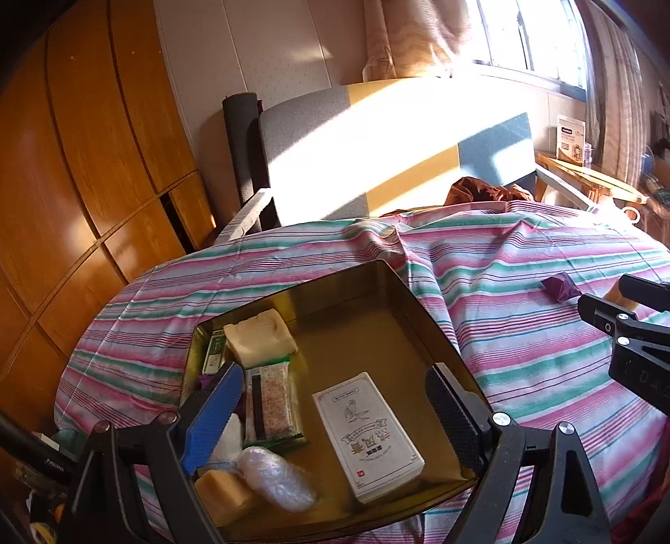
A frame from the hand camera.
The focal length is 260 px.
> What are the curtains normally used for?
They are used to block light and give privacy at a window.
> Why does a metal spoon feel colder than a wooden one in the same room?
Metal conducts heat away from your hand faster than wood does.
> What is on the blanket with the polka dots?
The blanket is striped; a gold tray sits on it.
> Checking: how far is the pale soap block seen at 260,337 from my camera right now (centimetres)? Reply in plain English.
Somewhere near 29.3 centimeters.
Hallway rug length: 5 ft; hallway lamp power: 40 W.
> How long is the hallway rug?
5 ft
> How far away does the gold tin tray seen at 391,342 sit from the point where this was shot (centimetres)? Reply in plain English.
The camera is 29.6 centimeters from the gold tin tray seen at 391,342.
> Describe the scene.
A shallow gold tray holding a white box and several small packages rests on a bed with a colourful striped cover. Black gripper jaws reach in from the edges of the view. Behind the bed are a padded headboard, a sunlit window with curtains and a wooden wardrobe.
